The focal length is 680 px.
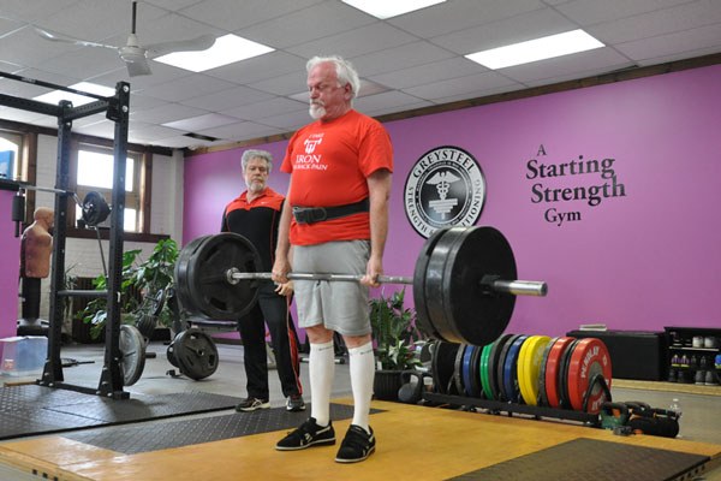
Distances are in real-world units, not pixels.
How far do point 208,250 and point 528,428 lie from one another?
154 centimetres

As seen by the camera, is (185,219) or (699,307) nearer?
(699,307)

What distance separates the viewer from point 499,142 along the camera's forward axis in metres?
6.51

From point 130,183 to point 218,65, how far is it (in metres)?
3.82

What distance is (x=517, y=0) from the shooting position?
14.5 ft

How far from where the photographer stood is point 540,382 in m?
3.09

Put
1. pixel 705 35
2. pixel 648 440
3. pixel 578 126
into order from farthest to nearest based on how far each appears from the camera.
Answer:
pixel 578 126 → pixel 705 35 → pixel 648 440

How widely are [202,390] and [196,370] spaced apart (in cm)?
39

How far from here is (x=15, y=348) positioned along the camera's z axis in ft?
16.1

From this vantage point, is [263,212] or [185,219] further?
[185,219]

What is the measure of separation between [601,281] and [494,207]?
123cm

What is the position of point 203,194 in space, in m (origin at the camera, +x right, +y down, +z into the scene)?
(-2.13, -0.63, 9.22)

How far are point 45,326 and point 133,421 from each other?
2.98 meters

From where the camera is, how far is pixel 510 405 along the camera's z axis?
3.16m

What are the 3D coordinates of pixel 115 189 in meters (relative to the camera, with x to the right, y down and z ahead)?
(-1.39, -0.29, 3.87)

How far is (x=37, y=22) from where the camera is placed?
4.90 meters

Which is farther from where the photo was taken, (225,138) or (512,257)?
(225,138)

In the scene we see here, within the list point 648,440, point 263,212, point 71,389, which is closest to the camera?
point 648,440

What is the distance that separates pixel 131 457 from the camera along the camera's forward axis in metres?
2.28

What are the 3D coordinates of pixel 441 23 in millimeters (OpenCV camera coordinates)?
(578, -1545, 4844)

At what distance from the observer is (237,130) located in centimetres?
818

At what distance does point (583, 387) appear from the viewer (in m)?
3.01

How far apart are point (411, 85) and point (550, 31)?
165cm
